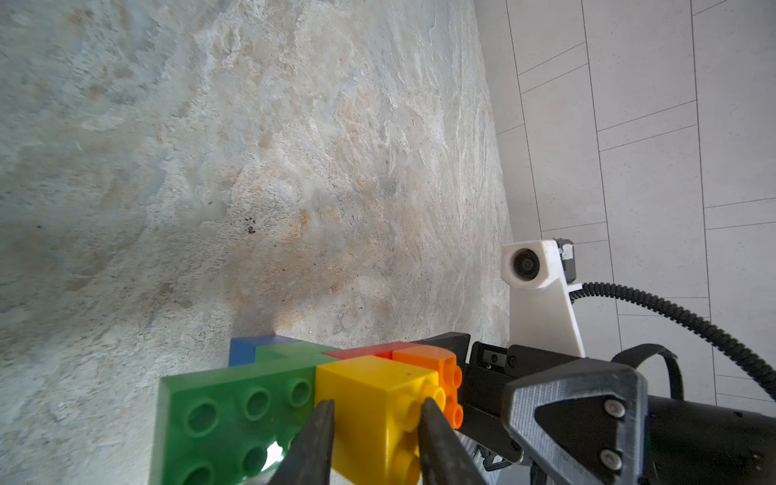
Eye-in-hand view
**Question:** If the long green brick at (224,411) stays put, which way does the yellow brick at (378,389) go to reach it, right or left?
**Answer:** left

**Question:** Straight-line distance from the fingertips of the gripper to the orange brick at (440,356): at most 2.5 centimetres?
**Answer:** no

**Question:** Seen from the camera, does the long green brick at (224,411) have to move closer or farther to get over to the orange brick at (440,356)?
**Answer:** farther

